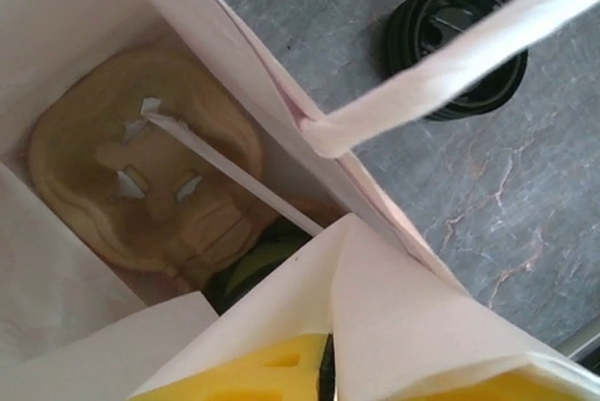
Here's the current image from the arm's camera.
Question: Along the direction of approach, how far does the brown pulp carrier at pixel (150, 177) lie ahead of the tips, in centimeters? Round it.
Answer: 19 cm.

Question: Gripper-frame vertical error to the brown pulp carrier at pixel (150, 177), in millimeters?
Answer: In the tool frame, the vertical correction needed to align with the brown pulp carrier at pixel (150, 177) is 57 mm down.

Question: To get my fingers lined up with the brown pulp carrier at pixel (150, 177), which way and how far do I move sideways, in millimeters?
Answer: 118 mm left to line up with the brown pulp carrier at pixel (150, 177).

